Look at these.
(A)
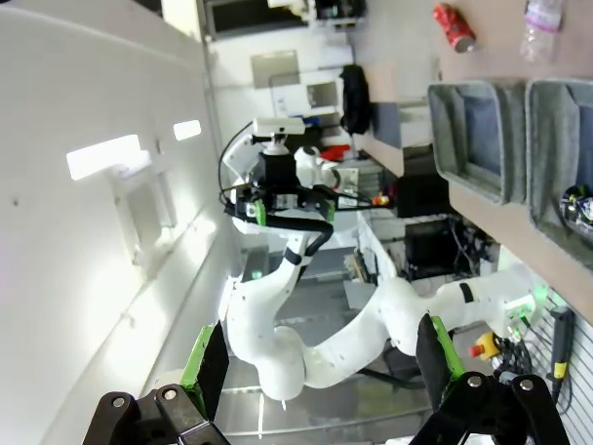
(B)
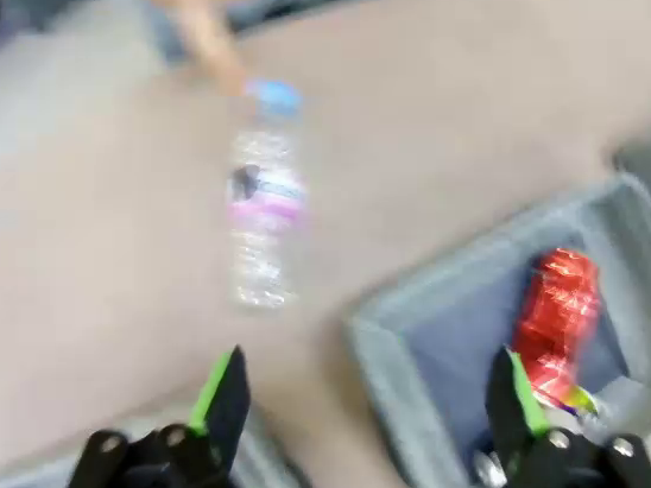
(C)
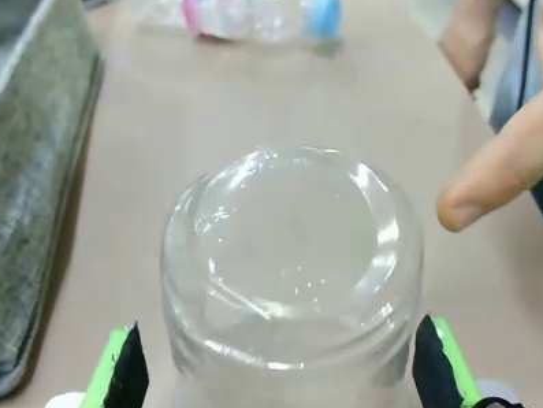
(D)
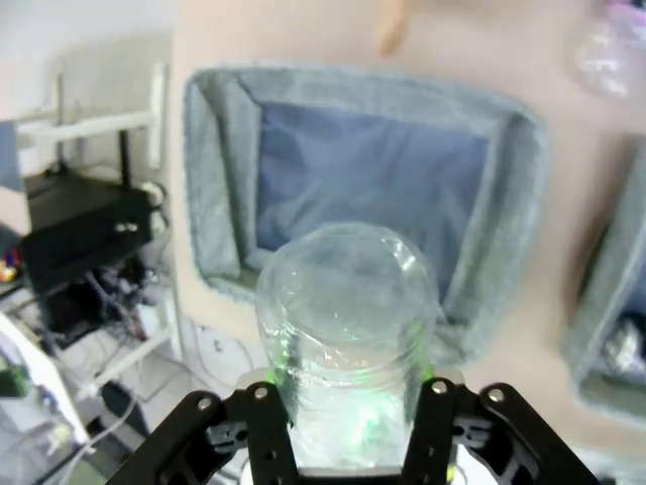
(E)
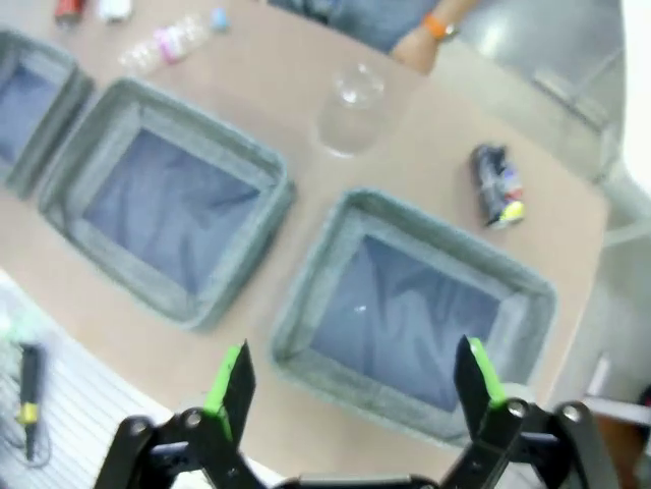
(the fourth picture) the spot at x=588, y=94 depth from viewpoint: 0.23 meters
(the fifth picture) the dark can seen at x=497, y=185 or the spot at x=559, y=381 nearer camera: The dark can seen at x=497, y=185
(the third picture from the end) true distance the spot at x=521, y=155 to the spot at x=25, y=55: 0.22 meters
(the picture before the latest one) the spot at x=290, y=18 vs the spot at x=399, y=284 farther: The spot at x=290, y=18
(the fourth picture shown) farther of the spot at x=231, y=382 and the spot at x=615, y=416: The spot at x=231, y=382
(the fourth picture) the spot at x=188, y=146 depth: 0.30 meters
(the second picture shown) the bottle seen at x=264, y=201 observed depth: 0.29 meters
